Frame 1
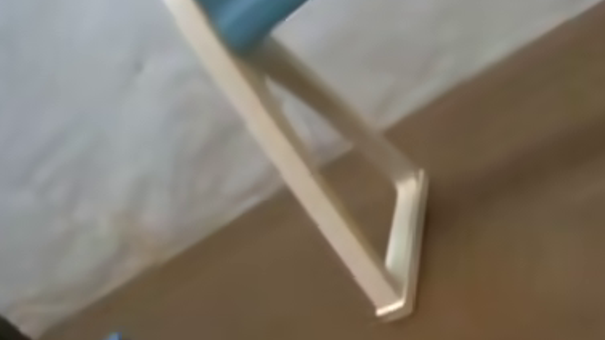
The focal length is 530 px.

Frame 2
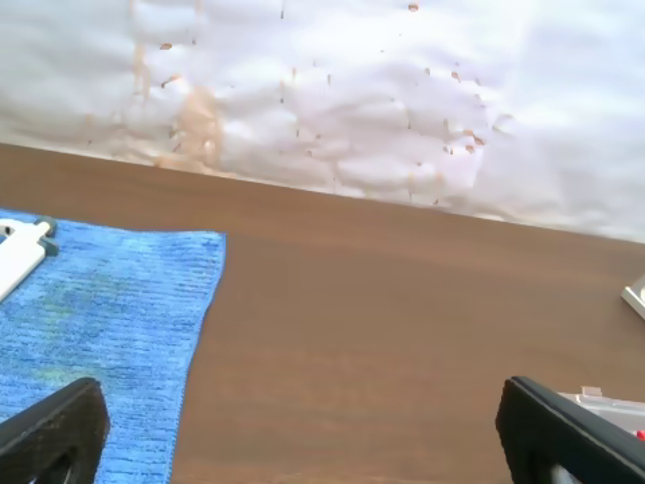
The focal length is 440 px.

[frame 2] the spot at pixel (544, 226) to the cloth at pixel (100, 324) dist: 24.4 inches
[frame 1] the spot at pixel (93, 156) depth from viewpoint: 32.7 inches
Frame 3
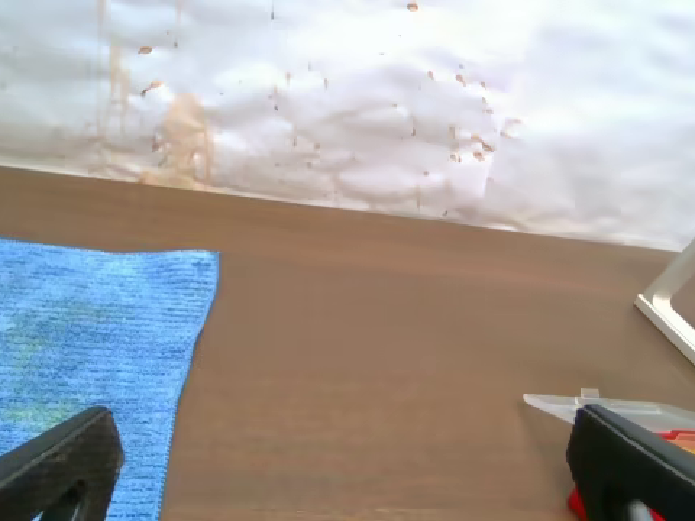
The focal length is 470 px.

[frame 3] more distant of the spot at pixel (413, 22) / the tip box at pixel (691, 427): the spot at pixel (413, 22)
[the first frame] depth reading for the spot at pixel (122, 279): 38.4 inches
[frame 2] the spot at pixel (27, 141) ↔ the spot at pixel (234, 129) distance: 11.3 inches
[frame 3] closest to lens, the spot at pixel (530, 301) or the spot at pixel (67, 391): the spot at pixel (67, 391)
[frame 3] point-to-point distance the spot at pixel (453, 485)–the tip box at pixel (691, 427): 8.4 inches
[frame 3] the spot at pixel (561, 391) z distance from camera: 15.3 inches
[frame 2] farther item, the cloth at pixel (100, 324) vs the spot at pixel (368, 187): the spot at pixel (368, 187)
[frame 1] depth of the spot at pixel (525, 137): 17.3 inches
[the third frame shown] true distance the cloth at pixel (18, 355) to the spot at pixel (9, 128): 14.6 inches
